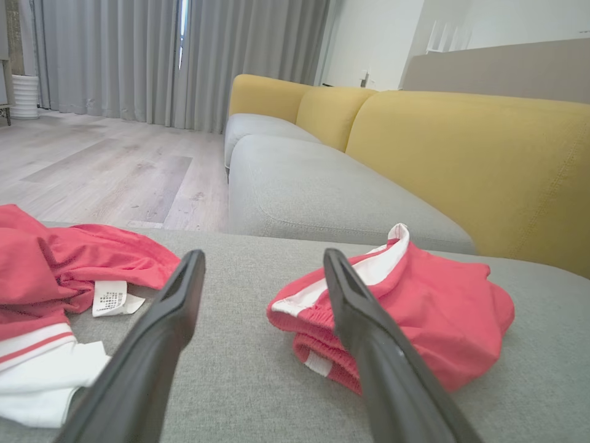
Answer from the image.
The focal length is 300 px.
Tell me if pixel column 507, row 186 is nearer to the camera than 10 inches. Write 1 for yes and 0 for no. 0
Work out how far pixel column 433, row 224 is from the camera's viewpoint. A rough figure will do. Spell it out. twenty-nine inches
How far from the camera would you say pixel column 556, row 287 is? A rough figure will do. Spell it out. nineteen inches
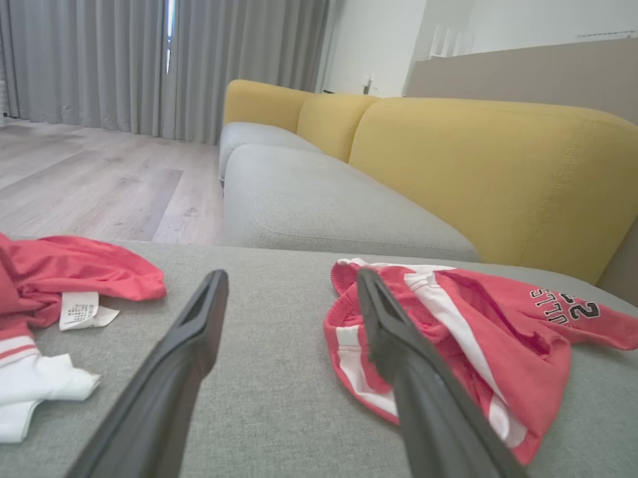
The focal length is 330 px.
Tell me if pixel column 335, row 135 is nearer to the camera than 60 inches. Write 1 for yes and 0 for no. 0
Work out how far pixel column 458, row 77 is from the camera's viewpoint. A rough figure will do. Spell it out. fifty-eight inches
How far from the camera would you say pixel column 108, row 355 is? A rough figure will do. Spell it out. eight inches
